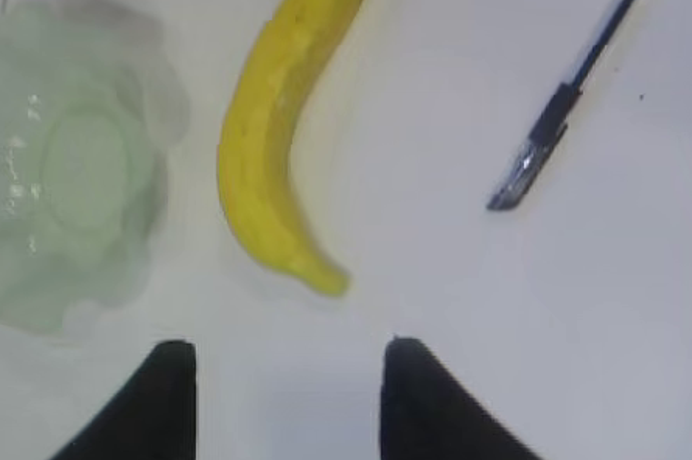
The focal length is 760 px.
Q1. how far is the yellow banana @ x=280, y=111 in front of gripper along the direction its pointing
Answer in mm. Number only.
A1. 303

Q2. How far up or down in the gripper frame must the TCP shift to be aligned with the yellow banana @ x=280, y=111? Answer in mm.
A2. down 34

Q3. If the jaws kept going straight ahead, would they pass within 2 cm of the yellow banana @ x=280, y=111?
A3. Nope.

